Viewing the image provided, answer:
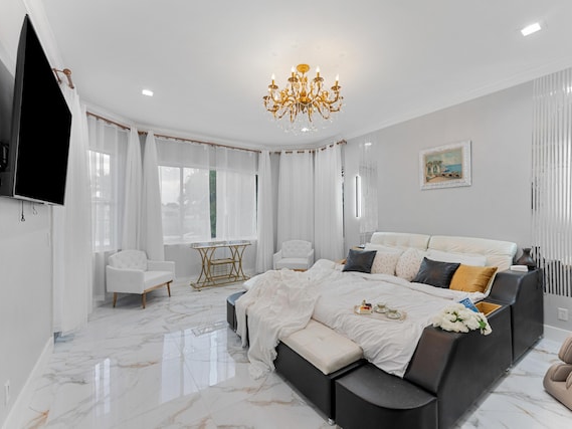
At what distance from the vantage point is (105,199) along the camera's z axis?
4302 mm

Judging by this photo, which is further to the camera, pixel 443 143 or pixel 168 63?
pixel 443 143

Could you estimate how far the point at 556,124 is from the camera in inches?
106

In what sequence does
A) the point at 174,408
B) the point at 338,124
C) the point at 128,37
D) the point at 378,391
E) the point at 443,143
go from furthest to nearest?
the point at 338,124, the point at 443,143, the point at 128,37, the point at 174,408, the point at 378,391

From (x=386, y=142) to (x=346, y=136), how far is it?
3.25 ft

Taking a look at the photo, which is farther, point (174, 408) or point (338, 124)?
point (338, 124)

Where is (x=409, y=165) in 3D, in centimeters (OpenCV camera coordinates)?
(189, -75, 410)

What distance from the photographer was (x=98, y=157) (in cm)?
416

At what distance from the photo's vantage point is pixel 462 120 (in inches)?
136

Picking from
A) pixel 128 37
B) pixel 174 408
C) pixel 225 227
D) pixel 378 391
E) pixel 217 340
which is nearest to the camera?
pixel 378 391

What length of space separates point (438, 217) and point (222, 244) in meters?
3.91

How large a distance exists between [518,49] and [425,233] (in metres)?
2.32

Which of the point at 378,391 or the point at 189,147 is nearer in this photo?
the point at 378,391

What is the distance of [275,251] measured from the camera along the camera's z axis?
6.15 meters

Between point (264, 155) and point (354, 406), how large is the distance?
512 cm

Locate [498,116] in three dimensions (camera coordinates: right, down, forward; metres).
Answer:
(2.52, -1.17, 3.14)

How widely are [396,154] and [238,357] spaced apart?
11.8 ft

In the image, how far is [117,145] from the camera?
4.45 meters

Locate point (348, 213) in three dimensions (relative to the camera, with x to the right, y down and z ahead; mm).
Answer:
(1212, -20, 5229)

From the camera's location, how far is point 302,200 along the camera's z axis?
5.93 meters

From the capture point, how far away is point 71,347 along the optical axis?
290 centimetres

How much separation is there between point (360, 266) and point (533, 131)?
2.46 m

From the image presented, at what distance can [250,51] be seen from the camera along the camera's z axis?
264 cm
